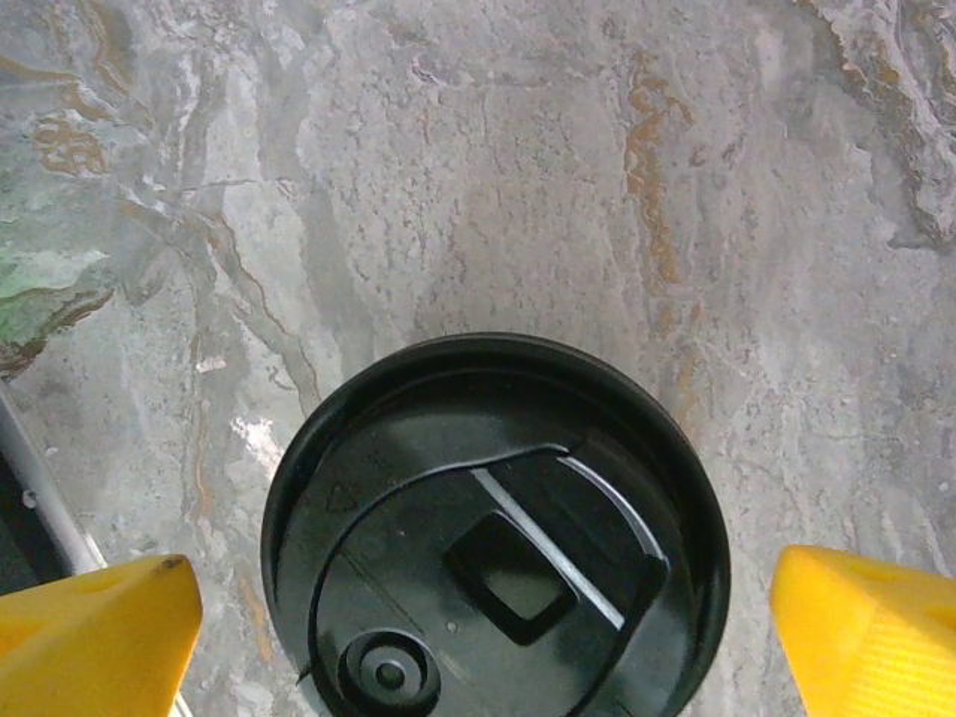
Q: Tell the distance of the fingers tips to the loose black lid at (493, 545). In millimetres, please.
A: approximately 6 millimetres
